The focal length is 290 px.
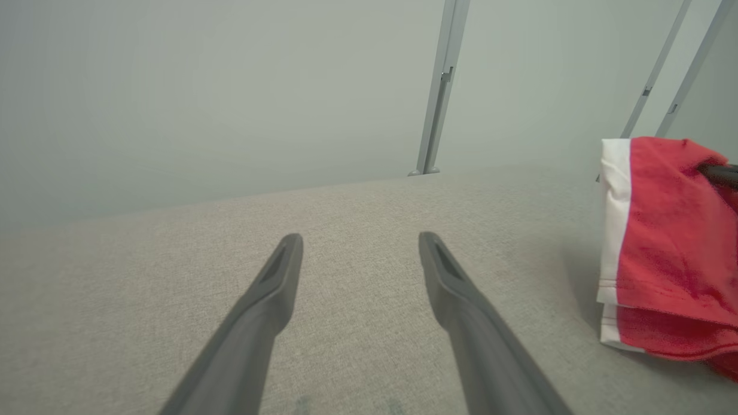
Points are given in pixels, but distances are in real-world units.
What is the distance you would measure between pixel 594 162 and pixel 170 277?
1.539m

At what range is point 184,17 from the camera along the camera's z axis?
48.4cm

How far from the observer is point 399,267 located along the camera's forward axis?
24.9 centimetres

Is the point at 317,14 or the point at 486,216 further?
the point at 317,14

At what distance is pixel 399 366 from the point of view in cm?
17.0

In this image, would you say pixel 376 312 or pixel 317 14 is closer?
pixel 376 312

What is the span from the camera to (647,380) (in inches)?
7.01

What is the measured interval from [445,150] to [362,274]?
0.698m

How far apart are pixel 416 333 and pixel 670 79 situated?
162.3cm

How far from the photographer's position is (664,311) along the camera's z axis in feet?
0.576

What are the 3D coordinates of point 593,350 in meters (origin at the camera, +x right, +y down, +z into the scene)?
(0.154, 0.098, 0.192)

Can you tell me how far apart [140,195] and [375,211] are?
1.728ft

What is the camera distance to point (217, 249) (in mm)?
254

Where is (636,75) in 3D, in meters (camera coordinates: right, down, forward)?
(1.011, -0.501, 1.094)

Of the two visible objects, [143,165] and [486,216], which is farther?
[143,165]

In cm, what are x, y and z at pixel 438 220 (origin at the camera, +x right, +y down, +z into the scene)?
(7.8, 1.5, 33.0)

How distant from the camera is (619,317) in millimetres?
196

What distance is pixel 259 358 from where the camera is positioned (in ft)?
0.217

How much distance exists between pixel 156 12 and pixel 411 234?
0.545 meters

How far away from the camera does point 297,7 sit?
54.8cm

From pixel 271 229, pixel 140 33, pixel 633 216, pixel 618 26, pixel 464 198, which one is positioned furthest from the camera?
pixel 618 26

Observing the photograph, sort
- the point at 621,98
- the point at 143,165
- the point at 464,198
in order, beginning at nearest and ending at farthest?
the point at 464,198, the point at 143,165, the point at 621,98

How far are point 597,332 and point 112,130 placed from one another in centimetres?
73.3
